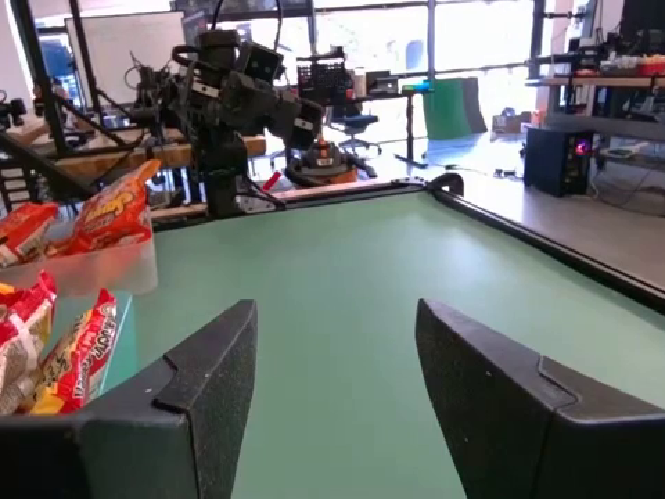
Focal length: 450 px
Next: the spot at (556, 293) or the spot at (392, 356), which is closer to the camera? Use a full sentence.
Looking at the spot at (556, 293) and the spot at (392, 356), the camera sits closer to the spot at (392, 356).
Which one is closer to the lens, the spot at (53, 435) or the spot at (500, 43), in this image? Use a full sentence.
Measured from the camera, the closer of the spot at (53, 435) and the spot at (500, 43) is the spot at (53, 435).
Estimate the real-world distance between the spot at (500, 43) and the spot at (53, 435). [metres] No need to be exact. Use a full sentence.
In the real scene, the spot at (500, 43) and the spot at (53, 435) are separated by 5.17 m, point to point.
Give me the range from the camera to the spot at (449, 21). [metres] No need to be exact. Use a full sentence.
Seen from the camera, the spot at (449, 21) lies at a depth of 4.41 m.
